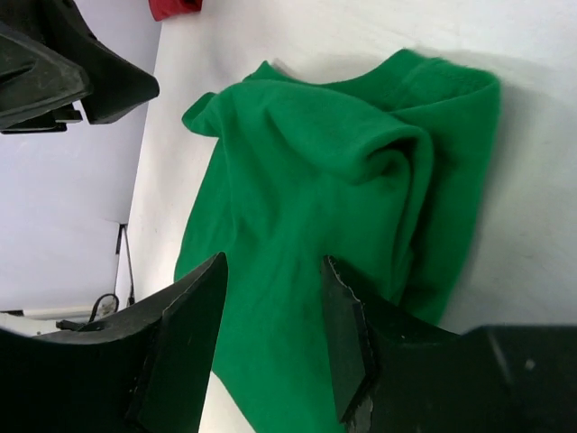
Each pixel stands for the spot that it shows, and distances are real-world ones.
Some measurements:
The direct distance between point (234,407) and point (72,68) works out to 25.9 cm.
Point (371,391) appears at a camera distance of 6.7 cm.
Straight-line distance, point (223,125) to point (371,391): 15.5 cm.
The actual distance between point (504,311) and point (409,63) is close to 10.0 cm.
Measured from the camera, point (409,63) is 14.2 cm away.
